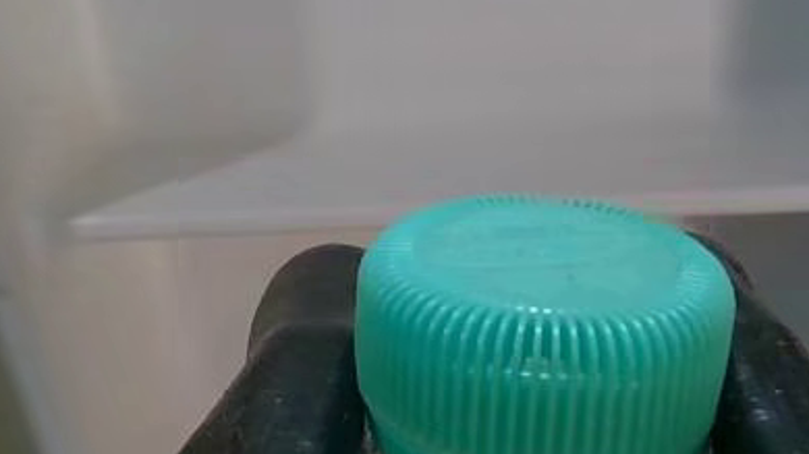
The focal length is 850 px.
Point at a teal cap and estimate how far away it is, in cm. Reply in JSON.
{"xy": [540, 349], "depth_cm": 5.8}
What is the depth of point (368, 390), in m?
0.066
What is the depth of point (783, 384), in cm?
6.7
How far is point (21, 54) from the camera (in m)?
0.279
